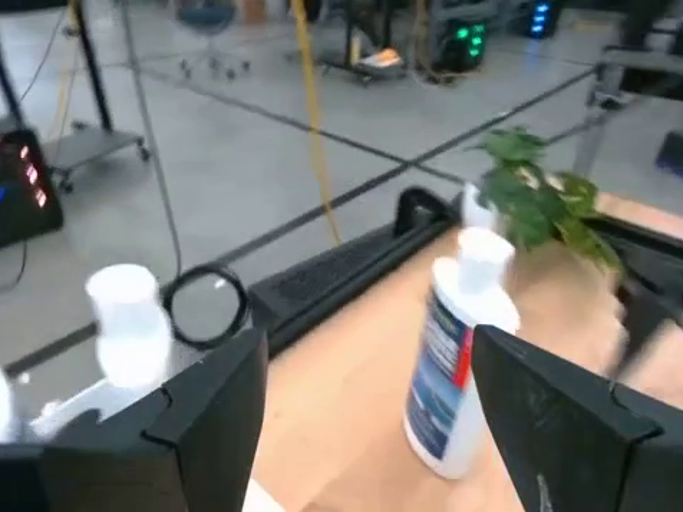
How much more remote from the camera is the surface at (578, 62) than the surface at (356, 455)?
[a] 8.20 m
[b] 4.74 m
=> [b] 4.74 m
How far is the surface at (652, 270) from me, looking through this camera?
[a] 0.16 m
[b] 0.31 m
[c] 0.60 m
=> [b] 0.31 m
For the log: distance between the surface at (680, 144) and the surface at (652, 270)?
[a] 3.19 m
[b] 11.65 m
[c] 6.10 m
=> [a] 3.19 m
